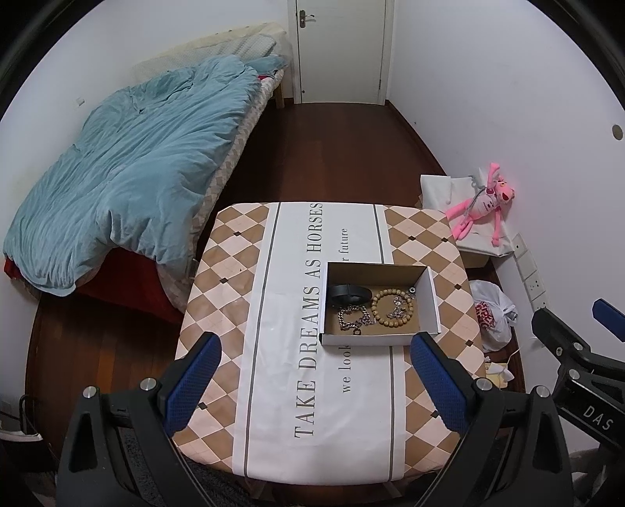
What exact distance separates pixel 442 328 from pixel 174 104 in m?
1.50

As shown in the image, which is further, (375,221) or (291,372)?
(375,221)

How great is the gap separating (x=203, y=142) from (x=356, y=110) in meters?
1.92

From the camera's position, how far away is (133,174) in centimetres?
41.1

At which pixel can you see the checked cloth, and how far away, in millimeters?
(234,273), 459 millimeters

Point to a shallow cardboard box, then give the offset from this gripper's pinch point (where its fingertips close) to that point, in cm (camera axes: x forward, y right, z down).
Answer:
(428, 300), offset (23.2, 18.9, 2.4)

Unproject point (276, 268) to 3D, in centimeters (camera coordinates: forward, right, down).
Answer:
(46.5, -7.4, 0.6)

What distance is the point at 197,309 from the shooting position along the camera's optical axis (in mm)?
416

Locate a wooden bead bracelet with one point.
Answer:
(391, 307)

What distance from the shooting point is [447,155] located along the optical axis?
3.864 feet

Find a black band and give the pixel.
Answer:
[349,294]

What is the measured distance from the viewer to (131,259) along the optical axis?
1.528 ft

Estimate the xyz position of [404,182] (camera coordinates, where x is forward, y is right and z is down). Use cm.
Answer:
(131.8, 54.1, -50.1)

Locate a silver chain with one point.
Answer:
(353, 318)

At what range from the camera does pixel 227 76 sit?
100.3cm

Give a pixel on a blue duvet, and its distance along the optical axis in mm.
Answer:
[129, 171], 413 mm

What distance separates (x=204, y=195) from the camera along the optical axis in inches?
23.08

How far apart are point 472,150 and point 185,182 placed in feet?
4.07

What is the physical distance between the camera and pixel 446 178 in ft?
3.20

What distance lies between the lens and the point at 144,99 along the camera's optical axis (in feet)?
3.76

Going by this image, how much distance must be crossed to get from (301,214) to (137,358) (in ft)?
2.98

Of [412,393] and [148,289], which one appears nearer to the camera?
[412,393]

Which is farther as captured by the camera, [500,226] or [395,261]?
[500,226]
